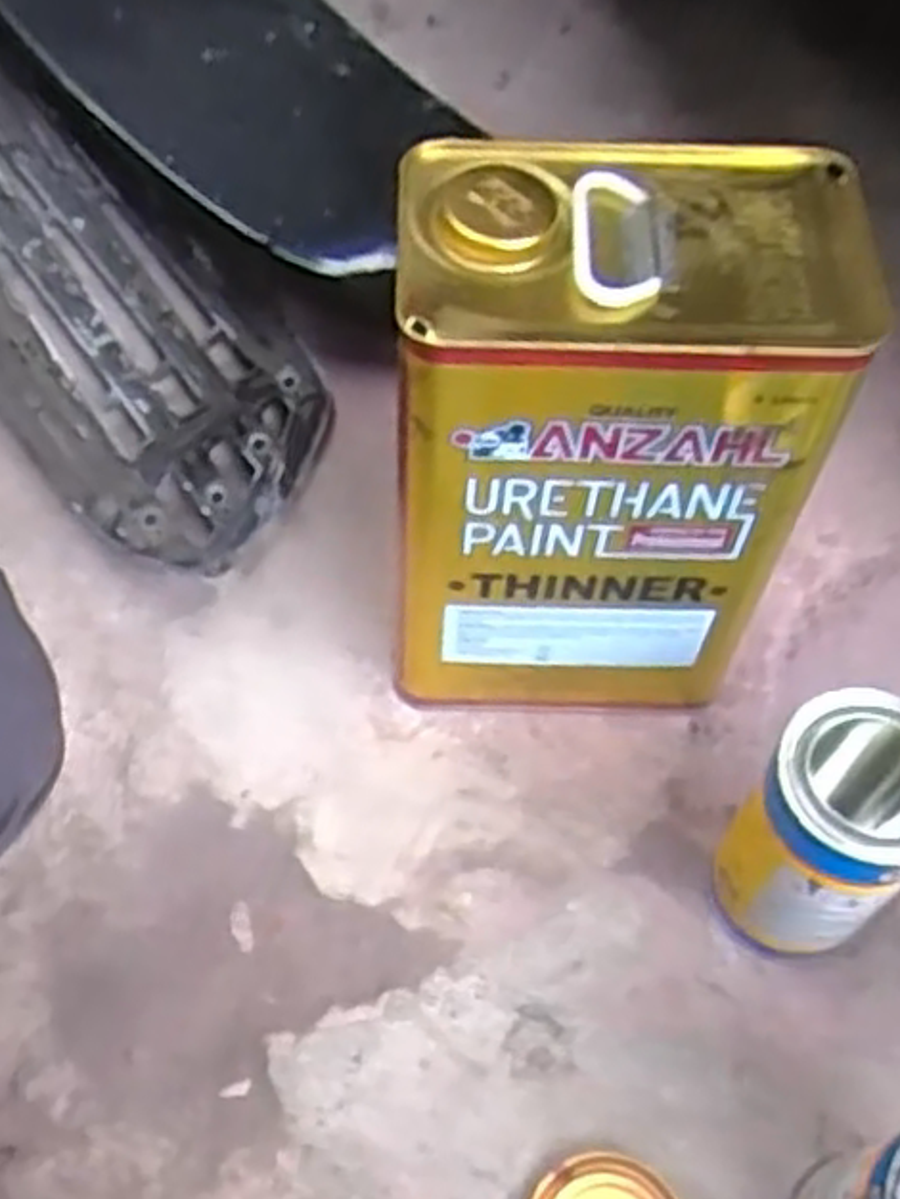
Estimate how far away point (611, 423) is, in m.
0.479
